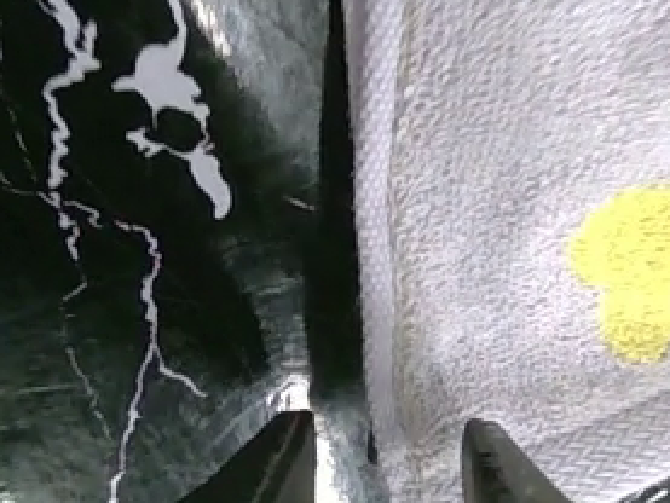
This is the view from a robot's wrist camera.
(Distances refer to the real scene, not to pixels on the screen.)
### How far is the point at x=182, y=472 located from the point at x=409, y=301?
Measured point to point, the point at x=182, y=472 and the point at x=409, y=301 are 4.8 centimeters apart.

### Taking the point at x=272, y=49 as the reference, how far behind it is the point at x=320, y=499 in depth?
Seen from the camera, the point at x=320, y=499 lies further off than the point at x=272, y=49 by about 4.4 centimeters.

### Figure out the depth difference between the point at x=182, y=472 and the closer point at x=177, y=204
The extra depth of the point at x=182, y=472 over the point at x=177, y=204 is 2.3 centimeters.

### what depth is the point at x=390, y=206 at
The distance between the camera and the point at x=390, y=206 comes out to 14.3 centimeters.

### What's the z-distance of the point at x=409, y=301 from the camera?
The distance between the camera and the point at x=409, y=301 comes out to 15.0 centimeters.

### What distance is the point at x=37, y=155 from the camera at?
The range from the camera to the point at x=37, y=155 is 12.4 centimeters.

